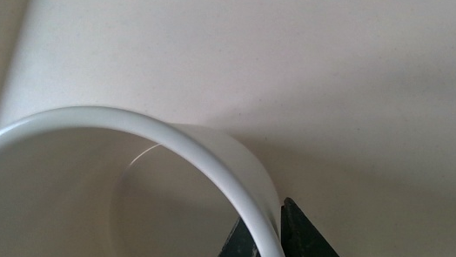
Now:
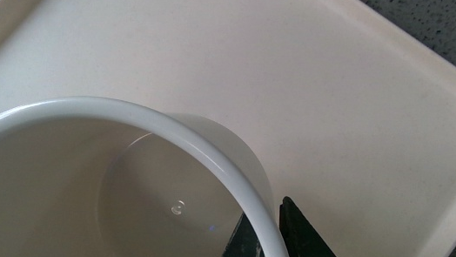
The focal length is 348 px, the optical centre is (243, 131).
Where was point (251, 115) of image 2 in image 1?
[288, 87]
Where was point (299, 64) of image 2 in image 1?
[322, 1]
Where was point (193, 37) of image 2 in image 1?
[184, 27]
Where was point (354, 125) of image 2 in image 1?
[424, 45]
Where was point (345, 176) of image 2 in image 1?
[439, 113]
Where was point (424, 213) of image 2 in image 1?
out of view
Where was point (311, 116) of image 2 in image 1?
[363, 57]
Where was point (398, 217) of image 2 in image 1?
out of view
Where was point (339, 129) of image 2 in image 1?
[407, 58]
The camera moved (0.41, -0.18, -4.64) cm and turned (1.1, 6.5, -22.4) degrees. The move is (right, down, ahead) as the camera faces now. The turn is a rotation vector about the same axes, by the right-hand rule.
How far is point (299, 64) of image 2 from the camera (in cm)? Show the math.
In image 1: (322, 1)
Lens distortion: small
Without the rotation = (322, 1) rotated by (-1.1, -6.5, 22.4) degrees = (323, 43)
Disparity in x = 323 - 299 = 24 px
Pixels from centre = 323 - 243 = 80 px
Depth = (focal length * move right - pixels from centre * move ahead) / disparity = (348 * 0.41 - 80 * (-4.64)) / 24 = (142.68 - (-371.2)) / 24 = 513.88 / 24 = 21.4 cm
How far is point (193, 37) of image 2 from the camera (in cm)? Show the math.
In image 1: (184, 27)
Lens distortion: small
Without the rotation = (184, 27) rotated by (-1.1, -6.5, 22.4) degrees = (188, 10)
Disparity in y = 10 - 37 = -27 px
Pixels from centre = 10 - 131 = -121 px
Depth = (focal length * move down - pixels from centre * move ahead) / disparity = (348 * (-0.18) - (-121) * (-4.64)) / (-27) = (-62.64 - 561.44) / (-27) = -624.08 / (-27) = 23.1 cm
